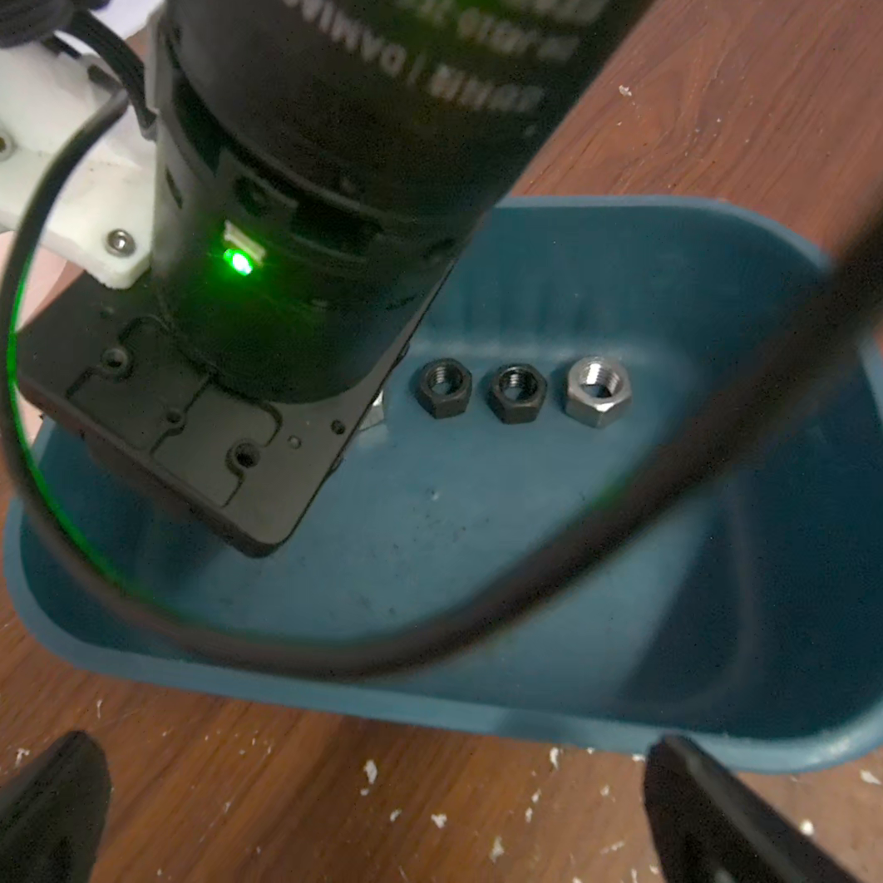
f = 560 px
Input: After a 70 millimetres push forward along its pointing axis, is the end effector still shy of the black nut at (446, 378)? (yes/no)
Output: Yes
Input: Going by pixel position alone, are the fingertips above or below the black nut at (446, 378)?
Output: Below
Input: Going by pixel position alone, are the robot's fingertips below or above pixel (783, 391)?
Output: Below
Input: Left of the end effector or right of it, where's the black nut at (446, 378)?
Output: Right
